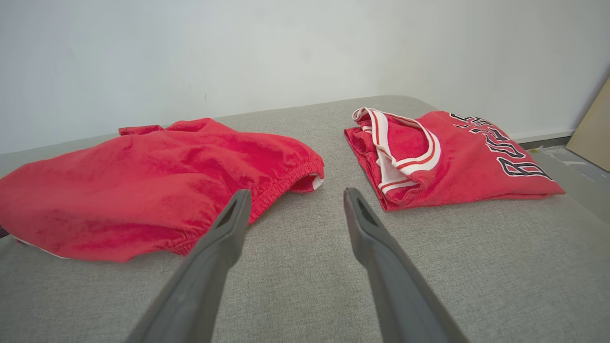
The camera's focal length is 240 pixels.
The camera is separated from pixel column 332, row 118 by 0.390 meters.
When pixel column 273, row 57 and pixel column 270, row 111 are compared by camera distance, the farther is pixel column 273, row 57.
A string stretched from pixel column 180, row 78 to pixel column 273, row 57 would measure 0.229 meters.
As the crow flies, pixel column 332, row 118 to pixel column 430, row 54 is 0.426 meters.
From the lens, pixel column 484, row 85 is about 0.672 meters away.
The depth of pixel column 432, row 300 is 0.060 meters.
